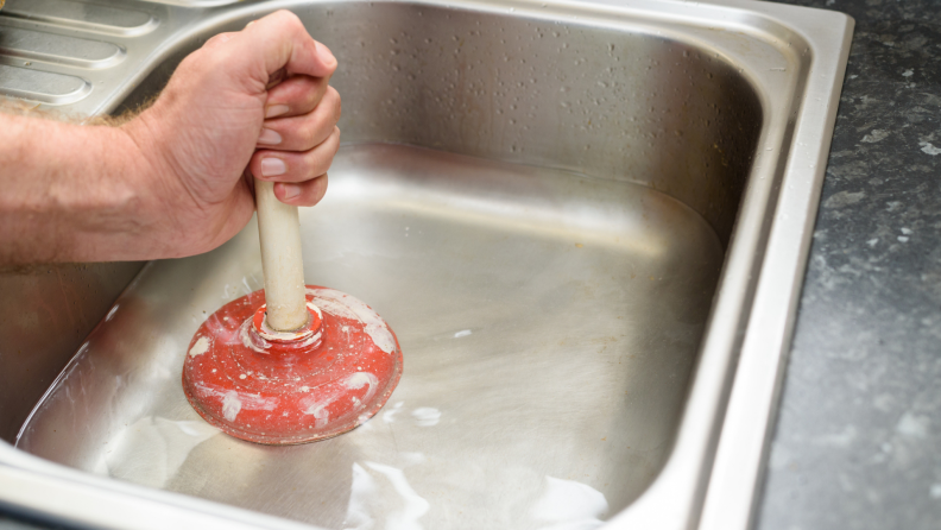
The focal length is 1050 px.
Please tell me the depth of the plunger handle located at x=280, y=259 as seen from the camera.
61.4 cm
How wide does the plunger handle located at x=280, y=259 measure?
2.4 cm
